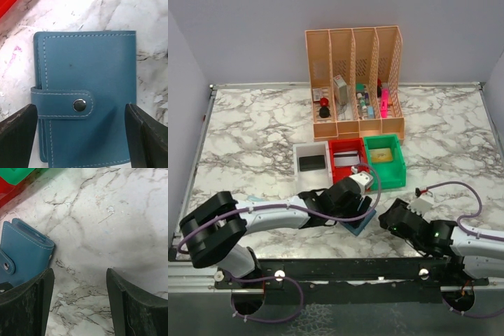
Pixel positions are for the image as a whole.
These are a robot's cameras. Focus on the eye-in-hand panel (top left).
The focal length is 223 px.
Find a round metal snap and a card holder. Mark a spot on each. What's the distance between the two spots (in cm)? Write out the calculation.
Round metal snap: at (80, 105), depth ≈ 15.9 cm
Card holder: at (88, 69), depth ≈ 15.9 cm
Gap in the image plane ≈ 2.6 cm
Depth gap = 15.9 - 15.9 = 0.0 cm
Straight-line distance = √(gap in the image plane² + depth gap²) = √(2.6² + 0.0²) = 2.6 cm
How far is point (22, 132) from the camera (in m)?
0.113
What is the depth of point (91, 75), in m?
0.161
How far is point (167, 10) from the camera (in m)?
0.188
